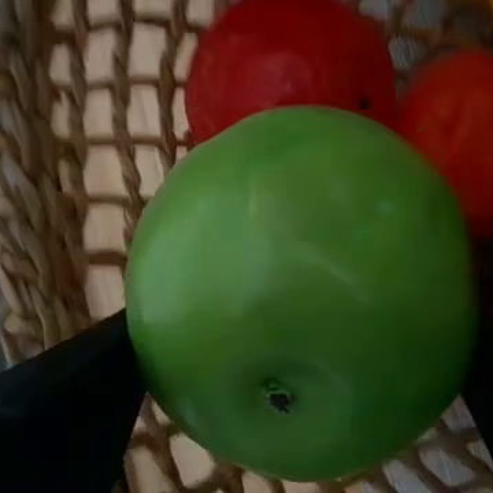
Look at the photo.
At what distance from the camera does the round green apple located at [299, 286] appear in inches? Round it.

3 in.

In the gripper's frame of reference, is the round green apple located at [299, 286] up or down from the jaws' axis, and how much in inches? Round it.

1 in up.

